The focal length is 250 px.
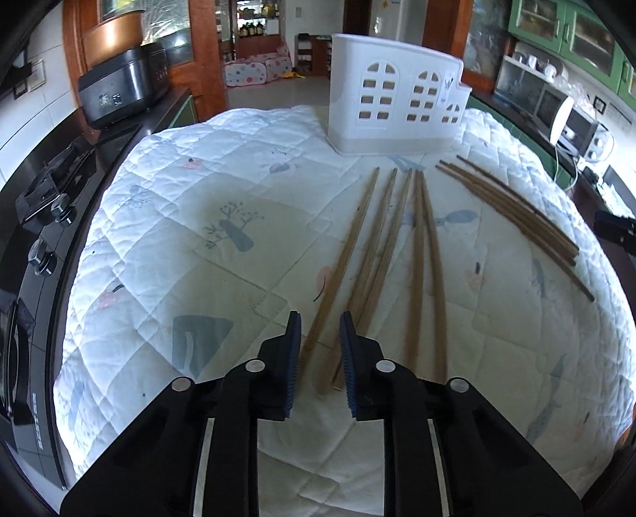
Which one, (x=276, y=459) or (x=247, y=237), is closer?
(x=276, y=459)

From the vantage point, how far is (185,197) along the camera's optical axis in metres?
0.224

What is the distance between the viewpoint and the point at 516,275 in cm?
18.1

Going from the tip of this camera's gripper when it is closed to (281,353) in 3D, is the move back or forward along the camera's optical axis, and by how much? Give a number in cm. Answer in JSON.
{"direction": "back", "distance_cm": 4.4}

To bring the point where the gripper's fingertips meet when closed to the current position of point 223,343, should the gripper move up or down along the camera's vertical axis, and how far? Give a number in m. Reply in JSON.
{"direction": "down", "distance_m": 0.020}

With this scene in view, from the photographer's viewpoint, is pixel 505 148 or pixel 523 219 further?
pixel 505 148

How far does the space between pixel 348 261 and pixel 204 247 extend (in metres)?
0.117

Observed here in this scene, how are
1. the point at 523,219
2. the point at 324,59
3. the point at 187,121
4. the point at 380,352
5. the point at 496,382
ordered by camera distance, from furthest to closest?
the point at 324,59, the point at 187,121, the point at 523,219, the point at 496,382, the point at 380,352

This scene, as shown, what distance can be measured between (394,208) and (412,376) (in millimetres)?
179

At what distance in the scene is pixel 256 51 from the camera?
310.9 cm

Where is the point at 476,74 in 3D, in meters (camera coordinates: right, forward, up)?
(0.890, 0.889, 1.041)

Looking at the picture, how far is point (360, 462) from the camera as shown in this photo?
102 millimetres

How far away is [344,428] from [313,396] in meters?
0.027

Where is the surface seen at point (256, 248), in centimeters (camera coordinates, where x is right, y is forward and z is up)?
(-5.0, 18.8, 0.7)

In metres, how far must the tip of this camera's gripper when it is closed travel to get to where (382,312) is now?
0.052

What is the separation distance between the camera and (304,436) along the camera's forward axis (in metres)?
0.112

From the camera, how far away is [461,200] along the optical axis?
238 mm

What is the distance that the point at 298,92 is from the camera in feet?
8.765

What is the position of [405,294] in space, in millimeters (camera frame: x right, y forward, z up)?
(61, 169, -27)

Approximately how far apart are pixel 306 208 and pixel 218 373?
6.02 inches

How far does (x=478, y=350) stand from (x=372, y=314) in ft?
0.286

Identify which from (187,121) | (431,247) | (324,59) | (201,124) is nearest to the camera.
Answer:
(431,247)

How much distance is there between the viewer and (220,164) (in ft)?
0.848

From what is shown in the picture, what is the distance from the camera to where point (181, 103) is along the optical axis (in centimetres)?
58.0

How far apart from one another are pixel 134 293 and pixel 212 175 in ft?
0.505

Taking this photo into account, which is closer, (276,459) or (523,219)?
(276,459)

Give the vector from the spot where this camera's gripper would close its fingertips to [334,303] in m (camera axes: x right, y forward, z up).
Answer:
(0.010, 0.033, 0.004)
